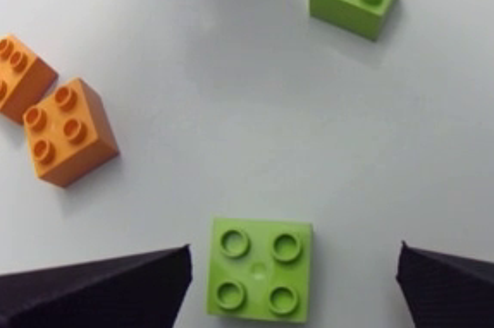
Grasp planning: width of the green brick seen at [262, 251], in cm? ~3.0 cm
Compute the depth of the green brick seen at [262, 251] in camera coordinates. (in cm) ~11.6 cm
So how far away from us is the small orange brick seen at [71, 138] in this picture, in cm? ~12.7 cm
